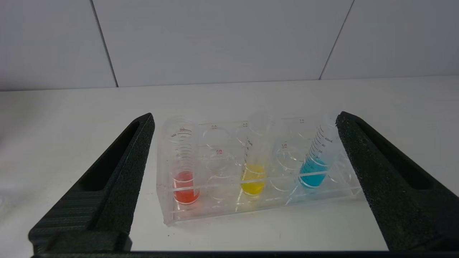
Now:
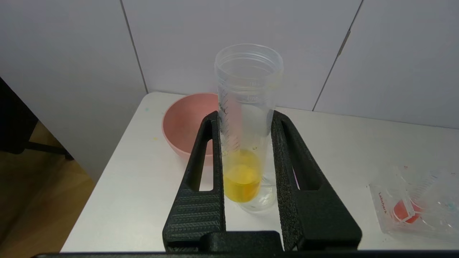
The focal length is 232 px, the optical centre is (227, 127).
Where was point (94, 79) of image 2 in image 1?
out of view
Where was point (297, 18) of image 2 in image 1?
out of view
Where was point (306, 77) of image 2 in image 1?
[66, 36]
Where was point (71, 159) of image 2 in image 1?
out of view
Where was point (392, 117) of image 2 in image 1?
[210, 79]
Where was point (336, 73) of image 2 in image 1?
[102, 25]
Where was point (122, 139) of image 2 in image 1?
out of view
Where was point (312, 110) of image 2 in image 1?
[111, 86]
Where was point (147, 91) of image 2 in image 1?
out of view
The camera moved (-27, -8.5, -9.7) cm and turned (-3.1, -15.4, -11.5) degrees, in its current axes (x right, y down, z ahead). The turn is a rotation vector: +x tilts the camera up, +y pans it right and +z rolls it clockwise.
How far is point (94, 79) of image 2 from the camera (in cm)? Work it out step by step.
Same point in image 1: out of view, so can't triangulate
Estimated depth ≈ 56.3 cm
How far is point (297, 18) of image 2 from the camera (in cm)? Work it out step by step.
Same point in image 1: out of view, so can't triangulate
Estimated depth ≈ 38.4 cm
